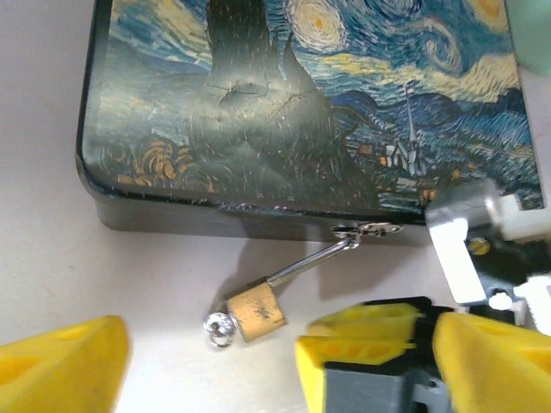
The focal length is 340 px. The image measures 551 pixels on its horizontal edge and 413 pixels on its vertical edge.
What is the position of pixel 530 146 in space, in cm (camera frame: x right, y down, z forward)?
(15.7, -3.6, 20.6)

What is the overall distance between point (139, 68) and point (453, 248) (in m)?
0.126

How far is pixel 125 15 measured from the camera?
0.116m

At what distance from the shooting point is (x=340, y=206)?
0.451 ft

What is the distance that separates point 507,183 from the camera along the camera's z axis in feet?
0.617

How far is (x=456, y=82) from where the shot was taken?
0.614 feet

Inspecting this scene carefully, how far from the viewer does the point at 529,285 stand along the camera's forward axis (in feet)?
0.356

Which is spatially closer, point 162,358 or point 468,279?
point 468,279

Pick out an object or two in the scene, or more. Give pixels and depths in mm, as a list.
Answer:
- key [218, 328]: 190 mm
- painted box [301, 112]: 139 mm
- table [52, 258]: 163 mm

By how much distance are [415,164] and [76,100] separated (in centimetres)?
18.2

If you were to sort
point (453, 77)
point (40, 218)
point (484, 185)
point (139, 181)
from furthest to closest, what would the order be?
point (453, 77) > point (40, 218) > point (484, 185) > point (139, 181)

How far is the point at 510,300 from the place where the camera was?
112 millimetres

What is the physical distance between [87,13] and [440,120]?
209 mm

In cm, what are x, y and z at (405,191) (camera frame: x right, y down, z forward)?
(5.9, -0.7, 15.4)

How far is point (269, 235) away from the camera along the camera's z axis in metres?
0.197

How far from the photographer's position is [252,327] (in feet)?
0.588

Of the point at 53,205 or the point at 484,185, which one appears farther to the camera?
the point at 53,205

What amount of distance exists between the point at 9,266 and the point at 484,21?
30.0 centimetres
